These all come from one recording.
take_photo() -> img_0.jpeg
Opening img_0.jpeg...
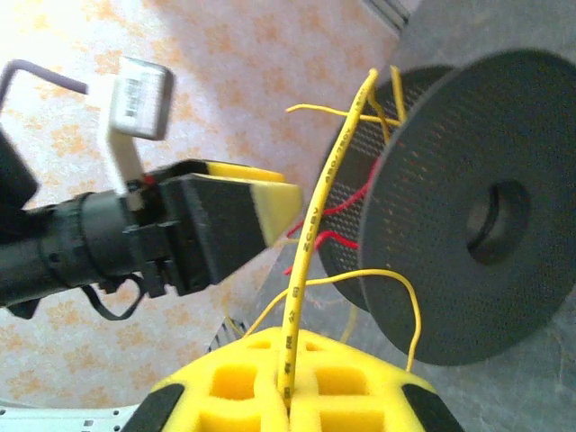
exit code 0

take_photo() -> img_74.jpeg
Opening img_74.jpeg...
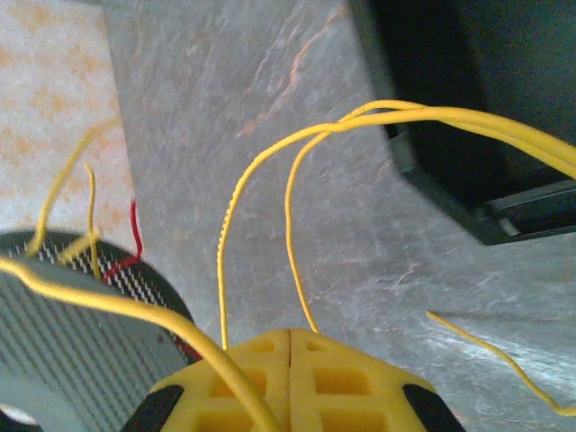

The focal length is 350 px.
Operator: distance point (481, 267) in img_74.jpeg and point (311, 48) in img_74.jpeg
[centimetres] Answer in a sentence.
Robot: The distance is about 18.2 centimeters.
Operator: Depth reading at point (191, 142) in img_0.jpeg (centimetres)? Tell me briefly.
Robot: Roughly 64.8 centimeters from the viewpoint.
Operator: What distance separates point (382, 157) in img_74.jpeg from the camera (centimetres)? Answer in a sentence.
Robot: Point (382, 157) in img_74.jpeg sits about 22.2 centimeters away.
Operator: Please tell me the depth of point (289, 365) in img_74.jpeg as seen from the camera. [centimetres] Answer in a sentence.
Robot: It's 7.1 centimeters away.
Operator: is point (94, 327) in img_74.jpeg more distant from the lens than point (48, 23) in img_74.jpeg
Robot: No.
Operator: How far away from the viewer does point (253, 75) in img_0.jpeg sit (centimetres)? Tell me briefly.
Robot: Depth: 66.6 centimeters.
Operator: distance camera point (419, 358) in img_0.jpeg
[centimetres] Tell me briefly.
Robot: Approximately 21.7 centimeters.
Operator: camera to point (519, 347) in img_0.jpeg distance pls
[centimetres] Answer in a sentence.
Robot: I'd estimate 26.7 centimeters.
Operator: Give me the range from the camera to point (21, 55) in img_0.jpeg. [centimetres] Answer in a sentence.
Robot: The camera is 53.3 centimeters from point (21, 55) in img_0.jpeg.
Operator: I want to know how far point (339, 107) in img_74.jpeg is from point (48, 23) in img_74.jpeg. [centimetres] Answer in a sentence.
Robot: It comes to 62.1 centimeters.
